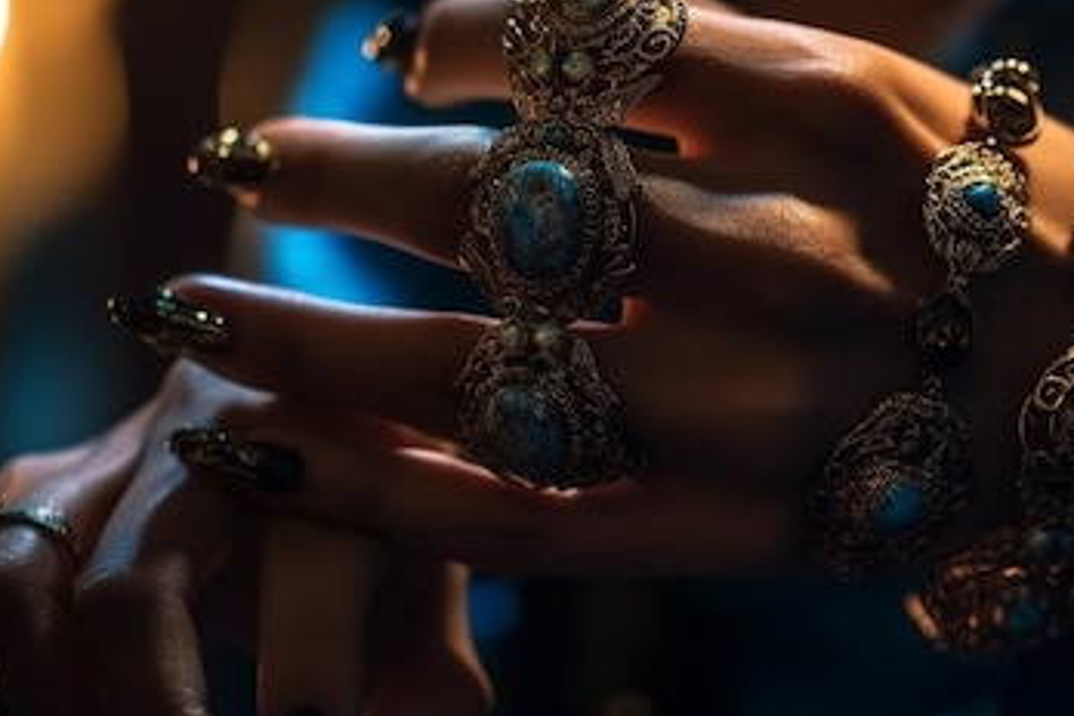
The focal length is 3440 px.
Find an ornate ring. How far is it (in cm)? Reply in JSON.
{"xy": [550, 220], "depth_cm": 52.2}
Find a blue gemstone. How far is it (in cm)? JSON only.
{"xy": [541, 220], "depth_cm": 52.2}
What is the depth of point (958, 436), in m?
0.542
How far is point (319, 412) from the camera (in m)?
0.560
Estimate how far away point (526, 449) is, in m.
0.534
